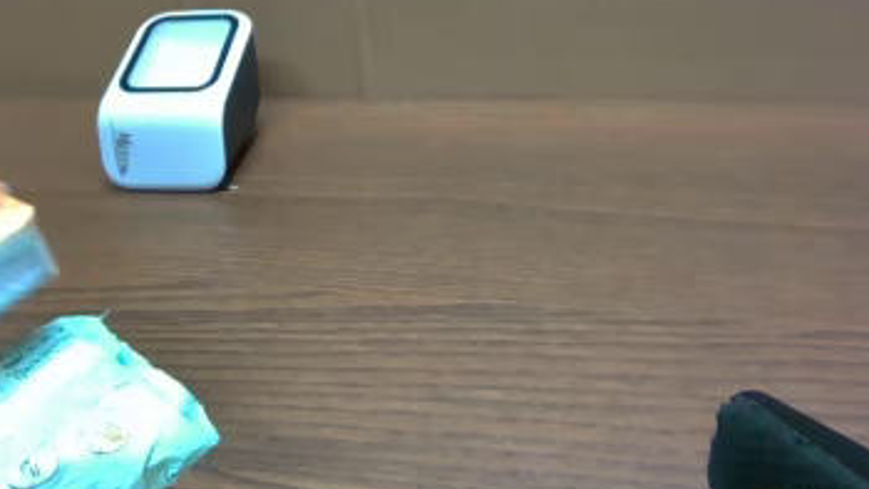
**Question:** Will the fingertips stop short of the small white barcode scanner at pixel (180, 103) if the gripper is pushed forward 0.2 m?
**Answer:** yes

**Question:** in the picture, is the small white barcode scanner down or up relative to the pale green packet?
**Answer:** up

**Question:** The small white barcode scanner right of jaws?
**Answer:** no

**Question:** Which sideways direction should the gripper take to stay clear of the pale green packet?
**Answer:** right

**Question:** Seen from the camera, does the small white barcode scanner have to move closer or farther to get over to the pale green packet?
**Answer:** closer

